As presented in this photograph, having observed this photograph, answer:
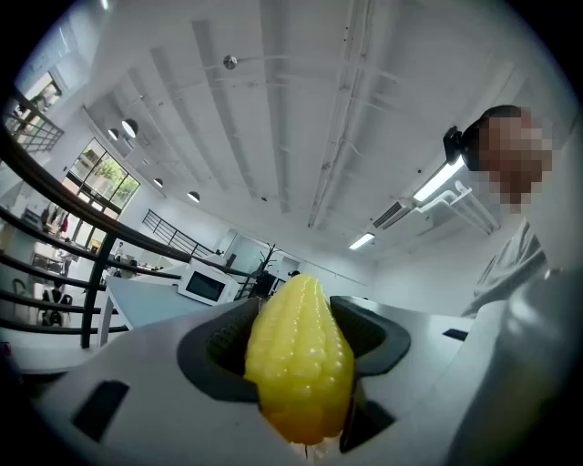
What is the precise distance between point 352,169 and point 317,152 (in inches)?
30.45

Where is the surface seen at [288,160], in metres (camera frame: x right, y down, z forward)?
(-0.118, -1.686, 3.032)

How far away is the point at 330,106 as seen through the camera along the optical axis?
1.598 metres

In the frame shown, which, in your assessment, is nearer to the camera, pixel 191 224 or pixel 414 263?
pixel 414 263

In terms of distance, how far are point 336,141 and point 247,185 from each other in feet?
11.598

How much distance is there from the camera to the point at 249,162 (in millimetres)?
3657

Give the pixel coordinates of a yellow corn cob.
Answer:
(300, 364)

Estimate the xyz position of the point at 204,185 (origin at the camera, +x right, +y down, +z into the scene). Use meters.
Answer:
(-4.257, -2.251, 5.765)

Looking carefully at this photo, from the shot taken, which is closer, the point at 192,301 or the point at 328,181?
the point at 192,301

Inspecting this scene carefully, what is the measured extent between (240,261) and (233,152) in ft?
15.195

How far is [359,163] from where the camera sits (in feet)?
7.176

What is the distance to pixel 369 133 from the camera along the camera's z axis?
65.00 inches

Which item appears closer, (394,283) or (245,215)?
(394,283)

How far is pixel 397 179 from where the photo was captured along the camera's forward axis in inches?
78.91

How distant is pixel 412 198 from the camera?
5.642 ft

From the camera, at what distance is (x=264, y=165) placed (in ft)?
11.552

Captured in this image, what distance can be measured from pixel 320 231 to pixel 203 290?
4.588 metres

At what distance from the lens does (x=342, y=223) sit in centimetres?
412.1
